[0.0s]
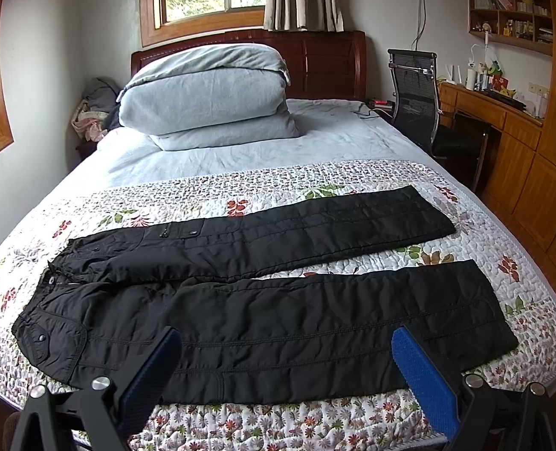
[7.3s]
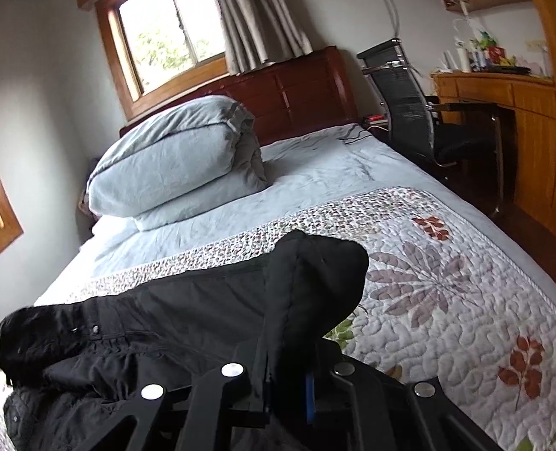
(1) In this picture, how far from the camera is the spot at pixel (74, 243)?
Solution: 1800 millimetres.
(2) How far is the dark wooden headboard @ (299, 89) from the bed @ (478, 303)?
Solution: 1795 millimetres.
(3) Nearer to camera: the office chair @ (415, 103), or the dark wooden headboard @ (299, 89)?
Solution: The office chair.
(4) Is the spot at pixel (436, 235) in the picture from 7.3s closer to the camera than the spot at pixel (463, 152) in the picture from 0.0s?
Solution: Yes.
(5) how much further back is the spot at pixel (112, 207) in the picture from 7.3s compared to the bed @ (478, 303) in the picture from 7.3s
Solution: 721 millimetres.
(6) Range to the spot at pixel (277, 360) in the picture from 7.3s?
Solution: 80 millimetres.
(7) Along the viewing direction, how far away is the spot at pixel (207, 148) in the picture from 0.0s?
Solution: 1077 millimetres.
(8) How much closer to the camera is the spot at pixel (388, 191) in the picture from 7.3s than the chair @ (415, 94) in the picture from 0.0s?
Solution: 617 millimetres.
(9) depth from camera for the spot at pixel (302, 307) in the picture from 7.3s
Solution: 85 millimetres.
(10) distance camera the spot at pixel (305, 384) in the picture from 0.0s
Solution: 285 millimetres.
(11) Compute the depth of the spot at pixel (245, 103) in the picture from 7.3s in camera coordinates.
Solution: 1753 millimetres.
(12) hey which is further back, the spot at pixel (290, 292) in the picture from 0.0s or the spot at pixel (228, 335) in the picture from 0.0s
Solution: The spot at pixel (290, 292) in the picture from 0.0s.
